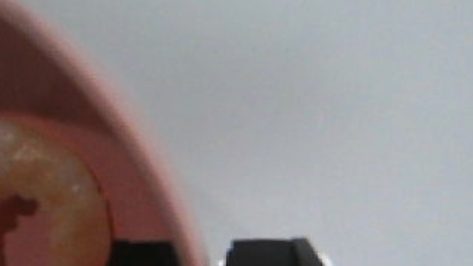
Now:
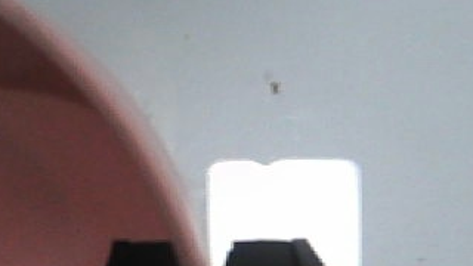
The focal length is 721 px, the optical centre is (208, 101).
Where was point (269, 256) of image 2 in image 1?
on the gripper
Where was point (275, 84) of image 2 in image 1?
out of view
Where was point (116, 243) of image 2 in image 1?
on the gripper
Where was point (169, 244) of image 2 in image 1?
on the gripper
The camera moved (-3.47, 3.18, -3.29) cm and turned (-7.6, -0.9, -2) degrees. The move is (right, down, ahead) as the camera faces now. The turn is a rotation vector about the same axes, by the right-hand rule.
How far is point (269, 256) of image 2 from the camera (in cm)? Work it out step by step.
In image 1: it moves with the camera, so can't triangulate
Estimated depth: about 10.3 cm
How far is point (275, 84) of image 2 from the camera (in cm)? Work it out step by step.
In image 1: out of view, so can't triangulate
Estimated depth: about 22.3 cm
